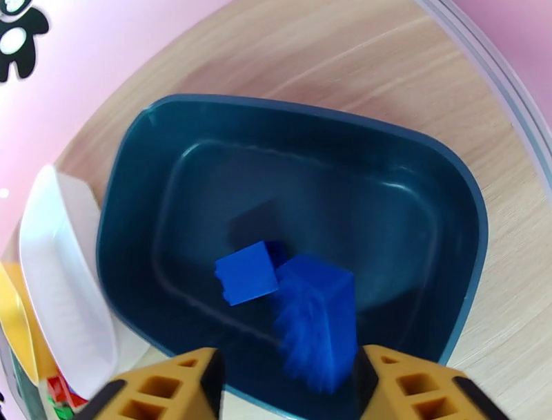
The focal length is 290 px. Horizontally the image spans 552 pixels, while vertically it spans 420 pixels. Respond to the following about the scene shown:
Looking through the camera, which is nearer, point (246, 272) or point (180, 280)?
point (246, 272)

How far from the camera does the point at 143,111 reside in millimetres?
181

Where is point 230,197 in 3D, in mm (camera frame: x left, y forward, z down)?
(42, 223, -16)

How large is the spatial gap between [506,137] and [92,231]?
0.368 meters

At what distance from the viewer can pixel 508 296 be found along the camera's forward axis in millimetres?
156

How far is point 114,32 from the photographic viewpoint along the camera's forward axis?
0.216 metres

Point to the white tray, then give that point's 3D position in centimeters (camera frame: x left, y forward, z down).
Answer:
(62, 289), at (29.6, 28.5, 9.5)

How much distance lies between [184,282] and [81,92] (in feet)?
0.888

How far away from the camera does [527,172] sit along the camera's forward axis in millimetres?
157

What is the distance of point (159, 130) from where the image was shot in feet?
0.653

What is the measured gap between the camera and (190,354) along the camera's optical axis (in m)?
0.082

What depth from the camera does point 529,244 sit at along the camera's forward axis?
0.153 m

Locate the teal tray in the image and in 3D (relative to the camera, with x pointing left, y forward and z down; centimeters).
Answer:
(311, 173), at (-1.9, 20.4, -3.2)

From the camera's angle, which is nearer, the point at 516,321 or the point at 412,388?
the point at 412,388

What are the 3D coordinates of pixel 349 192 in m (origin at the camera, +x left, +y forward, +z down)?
(-0.044, 0.195, -0.017)

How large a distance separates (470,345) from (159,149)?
283 millimetres

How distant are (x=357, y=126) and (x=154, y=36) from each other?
268 mm

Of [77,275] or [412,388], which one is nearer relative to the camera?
[412,388]

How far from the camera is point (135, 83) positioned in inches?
11.01
